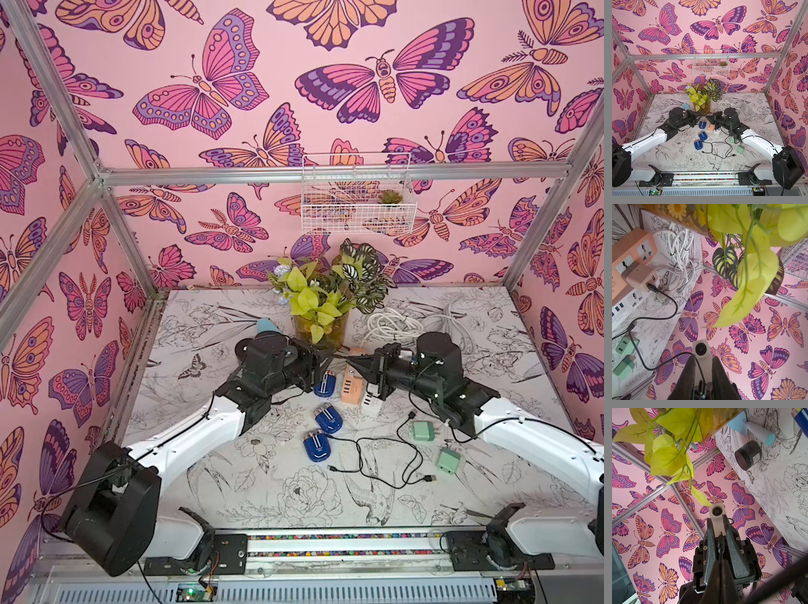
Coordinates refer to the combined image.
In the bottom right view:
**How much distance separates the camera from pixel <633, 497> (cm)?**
I'd say 74.8 cm.

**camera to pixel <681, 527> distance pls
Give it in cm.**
Pixel <681, 527> sits about 77.3 cm away.

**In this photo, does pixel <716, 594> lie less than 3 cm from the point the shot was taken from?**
no

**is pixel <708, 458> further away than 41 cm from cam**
yes

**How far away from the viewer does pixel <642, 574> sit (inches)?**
It's roughly 30.7 in from the lens.

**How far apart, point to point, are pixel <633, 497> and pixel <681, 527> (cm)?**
Roughly 34.2 cm.

